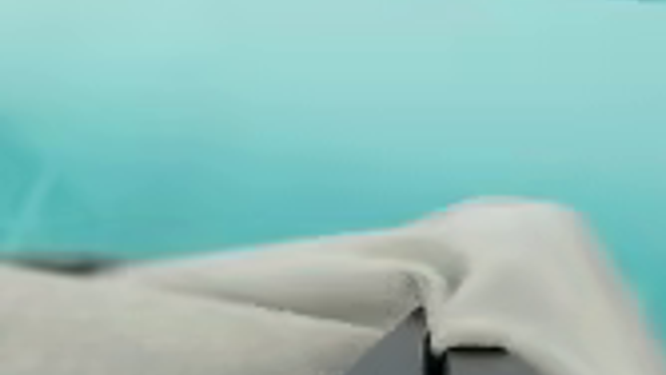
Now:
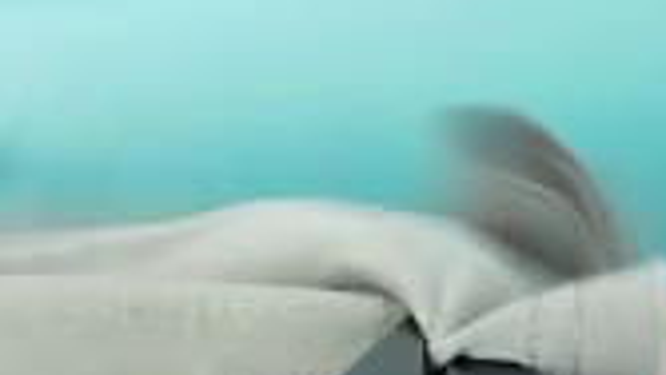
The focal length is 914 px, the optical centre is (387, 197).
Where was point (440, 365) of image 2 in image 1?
on the gripper
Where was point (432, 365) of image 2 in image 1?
on the gripper
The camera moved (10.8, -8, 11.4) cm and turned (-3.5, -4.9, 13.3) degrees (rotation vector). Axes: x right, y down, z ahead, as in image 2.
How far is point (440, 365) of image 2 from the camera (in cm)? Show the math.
Match in image 1: it moves with the camera, so can't triangulate
Estimated depth ~ 14.6 cm
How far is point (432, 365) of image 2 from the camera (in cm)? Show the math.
Match in image 1: it moves with the camera, so can't triangulate
Estimated depth ~ 14.7 cm
